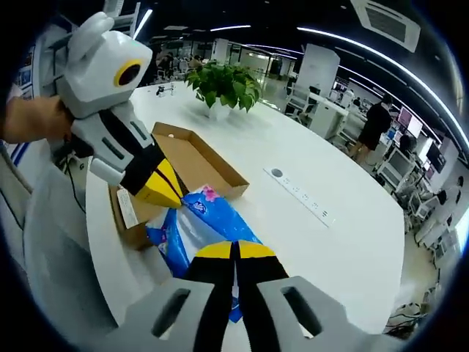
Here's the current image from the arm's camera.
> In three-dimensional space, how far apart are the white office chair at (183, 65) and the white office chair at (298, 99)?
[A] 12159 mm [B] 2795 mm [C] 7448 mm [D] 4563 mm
D
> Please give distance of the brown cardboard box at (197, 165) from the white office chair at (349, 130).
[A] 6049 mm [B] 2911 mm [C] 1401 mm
B
